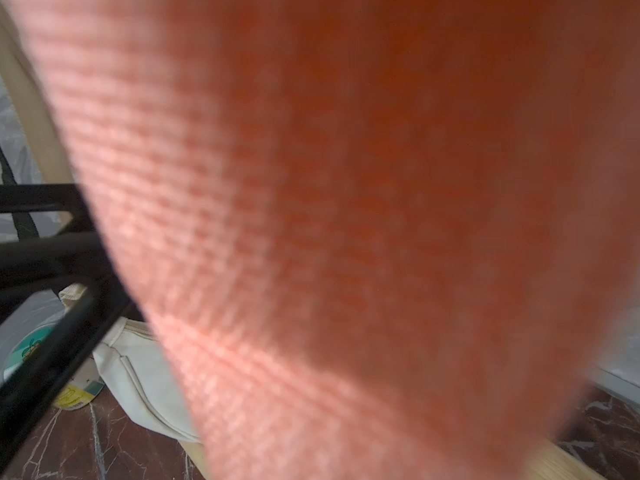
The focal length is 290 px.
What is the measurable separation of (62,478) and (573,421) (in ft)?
1.981

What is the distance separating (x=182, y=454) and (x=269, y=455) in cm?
37.5

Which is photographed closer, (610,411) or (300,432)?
(300,432)

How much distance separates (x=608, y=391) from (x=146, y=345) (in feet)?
1.667

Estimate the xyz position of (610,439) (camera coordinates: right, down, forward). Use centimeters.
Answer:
(31.0, 20.0, 33.8)

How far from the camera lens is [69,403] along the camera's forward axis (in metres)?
0.357

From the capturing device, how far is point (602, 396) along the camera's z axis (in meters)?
0.363

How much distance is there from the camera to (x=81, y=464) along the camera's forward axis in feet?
1.098

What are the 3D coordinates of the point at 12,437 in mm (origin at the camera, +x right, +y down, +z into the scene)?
(-69, 41, 59)

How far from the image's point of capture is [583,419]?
34.9 centimetres

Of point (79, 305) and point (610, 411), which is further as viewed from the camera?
point (610, 411)

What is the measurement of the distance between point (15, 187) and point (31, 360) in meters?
0.083

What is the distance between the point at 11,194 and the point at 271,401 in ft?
0.425

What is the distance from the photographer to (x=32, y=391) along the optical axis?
6.2cm

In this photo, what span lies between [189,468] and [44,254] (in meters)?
0.381

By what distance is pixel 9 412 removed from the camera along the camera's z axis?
5.9 cm

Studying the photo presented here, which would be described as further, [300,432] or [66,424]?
[66,424]

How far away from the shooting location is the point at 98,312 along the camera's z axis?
0.070 m

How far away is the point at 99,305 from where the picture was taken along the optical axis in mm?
70

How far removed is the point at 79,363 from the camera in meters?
0.069

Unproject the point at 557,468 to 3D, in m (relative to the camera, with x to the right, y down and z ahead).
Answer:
(0.219, 0.197, 0.286)
